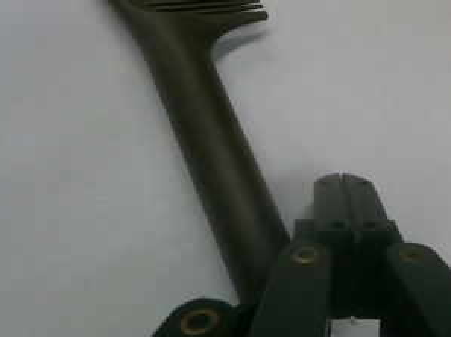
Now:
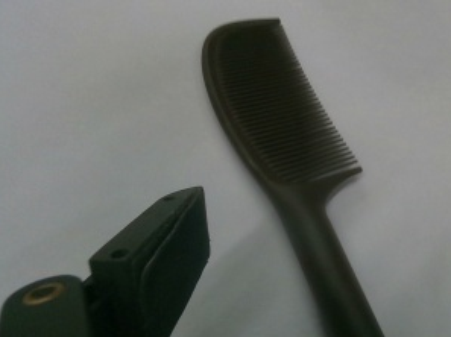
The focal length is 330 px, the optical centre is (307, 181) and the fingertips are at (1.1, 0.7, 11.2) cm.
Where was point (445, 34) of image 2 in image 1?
out of view
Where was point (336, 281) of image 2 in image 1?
[210, 126]
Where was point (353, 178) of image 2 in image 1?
[256, 29]
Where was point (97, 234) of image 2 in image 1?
out of view
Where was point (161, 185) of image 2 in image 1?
out of view
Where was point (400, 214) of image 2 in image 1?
[315, 82]
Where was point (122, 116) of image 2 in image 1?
out of view
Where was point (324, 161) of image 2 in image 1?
[216, 1]
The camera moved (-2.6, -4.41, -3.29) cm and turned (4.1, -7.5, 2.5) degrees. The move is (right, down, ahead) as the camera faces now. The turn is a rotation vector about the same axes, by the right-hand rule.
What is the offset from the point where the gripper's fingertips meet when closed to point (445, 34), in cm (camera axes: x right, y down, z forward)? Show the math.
In image 1: out of view, so can't triangulate
Depth ≈ 20.7 cm
Right of the camera ≈ 8.8 cm
Down from the camera ≈ -9.3 cm
Offset = (right, down, depth) − fingertips = (8.8, -9.3, 20.7) − (1.1, 0.7, 11.2) = (7.7, -10.0, 9.5) cm
Is that point where the fingertips would close? no
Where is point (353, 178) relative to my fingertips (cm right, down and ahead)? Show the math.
In image 1: (256, 29)
Lens distortion: small
With the camera's turn undone = (256, 29) rotated by (-4.1, 7.5, -2.5) degrees = (295, 60)
Parallax in y = 60 − 178 = -118 px
Pixels from centre = 60 − 181 = -121 px
Depth = (focal length × move down − pixels from centre × move ahead) / parallax = (330 × (-4.41) − (-121) × (-3.29)) / (-118) = (-1455.3 − 398.09) / (-118) = -1853.39 / (-118) = 15.7 cm
Right of the camera = (x − centre x) × depth / focal length = (353 − 307) × 15.7 / 330 = 2.2 cm
Down from the camera = (y − centre y) × depth / focal length = (178 − 181) × 15.7 / 330 = -0.1 cm
Offset = (right, down, depth) − fingertips = (2.2, -0.1, 15.7) − (1.1, 0.7, 11.2) = (1.1, -0.8, 4.5) cm
Is that point where the fingertips would close? no
